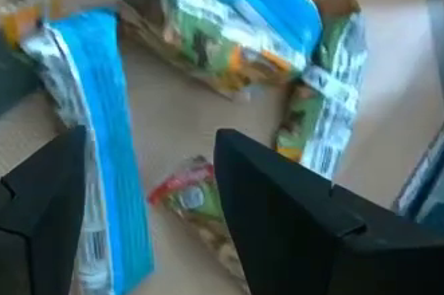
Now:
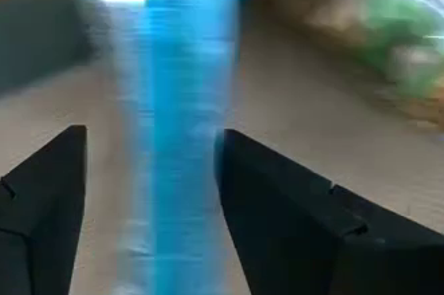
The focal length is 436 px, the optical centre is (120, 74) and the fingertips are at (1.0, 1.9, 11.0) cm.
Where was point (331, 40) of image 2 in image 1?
[167, 50]
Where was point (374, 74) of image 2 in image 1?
[192, 64]
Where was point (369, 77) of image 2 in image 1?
[189, 67]
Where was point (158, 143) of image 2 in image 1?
[101, 142]
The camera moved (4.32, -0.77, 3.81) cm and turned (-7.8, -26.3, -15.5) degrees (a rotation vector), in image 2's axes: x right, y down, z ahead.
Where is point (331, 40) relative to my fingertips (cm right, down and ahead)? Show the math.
In image 1: (167, 50)
Lens distortion: small
With the camera's turn undone = (167, 50) rotated by (7.8, 26.3, 15.5) degrees = (413, 27)
Shift in x = 413 - 331 = 82 px
Pixels from centre = 413 - 120 = 293 px
Depth = (focal length × move right - pixels from centre × move ahead) / shift = (436 × 4.32 - 293 × 3.81) / 82 = (1883.52 - 1116.33) / 82 = 767.19 / 82 = 9.4 cm
Right of the camera = (x - centre x) × depth / focal length = (331 - 120) × 9.4 / 436 = 4.5 cm
Down from the camera = (y - centre y) × depth / focal length = (40 - 74) × 9.4 / 436 = -0.7 cm
From the fingertips = (right, down, depth) - fingertips = (4.5, -0.7, 9.4) - (1.0, 1.9, 11.0) = (3.5, -2.6, -1.6) cm
Between the fingers? no
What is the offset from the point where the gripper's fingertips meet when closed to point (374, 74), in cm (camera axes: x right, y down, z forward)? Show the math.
In image 1: (192, 64)
Lens distortion: small
With the camera's turn undone = (192, 64) rotated by (7.8, 26.3, 15.5) degrees = (442, 51)
Shift in x = 442 - 374 = 68 px
Pixels from centre = 442 - 120 = 322 px
Depth = (focal length × move right - pixels from centre × move ahead) / shift = (436 × 4.32 - 322 × 3.81) / 68 = (1883.52 - 1226.82) / 68 = 656.7 / 68 = 9.7 cm
Right of the camera = (x - centre x) × depth / focal length = (374 - 120) × 9.7 / 436 = 5.7 cm
Down from the camera = (y - centre y) × depth / focal length = (74 - 74) × 9.7 / 436 = 0.0 cm
From the fingertips = (right, down, depth) - fingertips = (5.7, 0.0, 9.7) - (1.0, 1.9, 11.0) = (4.7, -1.9, -1.3) cm
Between the fingers? no
